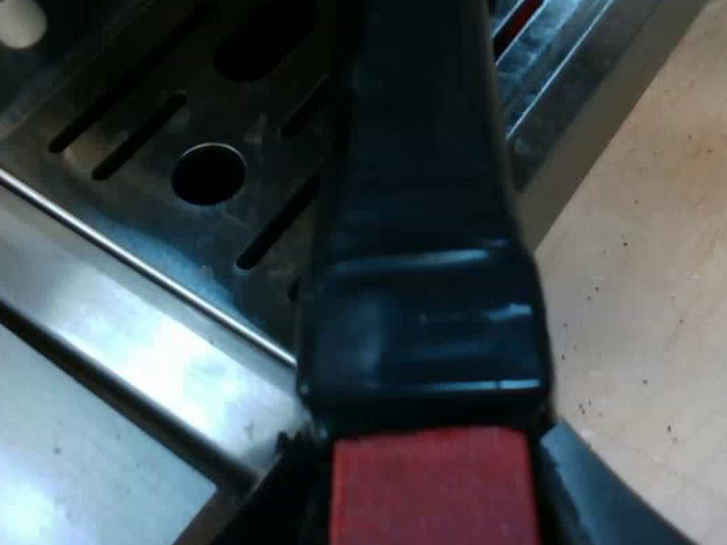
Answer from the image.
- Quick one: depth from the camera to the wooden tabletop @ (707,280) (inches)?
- about 9.8 inches
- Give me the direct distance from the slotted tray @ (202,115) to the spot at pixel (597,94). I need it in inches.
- about 4.2 inches
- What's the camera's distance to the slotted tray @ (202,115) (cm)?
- about 22.3 centimetres
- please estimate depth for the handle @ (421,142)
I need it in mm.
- about 99 millimetres
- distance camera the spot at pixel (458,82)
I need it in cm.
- about 10.4 centimetres
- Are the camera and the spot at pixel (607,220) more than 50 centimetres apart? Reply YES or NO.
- NO
